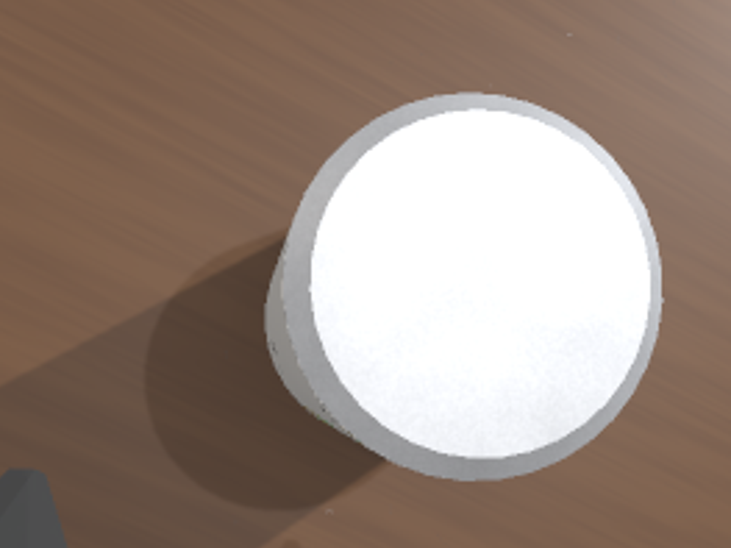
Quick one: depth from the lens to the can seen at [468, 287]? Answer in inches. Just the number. 6.6
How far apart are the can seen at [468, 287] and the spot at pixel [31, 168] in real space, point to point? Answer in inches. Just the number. 6.1
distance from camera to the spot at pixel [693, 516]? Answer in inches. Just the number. 11.6
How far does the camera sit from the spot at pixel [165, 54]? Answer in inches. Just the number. 11.4
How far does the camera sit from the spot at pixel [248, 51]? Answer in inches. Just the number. 11.5
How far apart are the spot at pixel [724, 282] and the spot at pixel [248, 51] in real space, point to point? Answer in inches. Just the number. 6.2
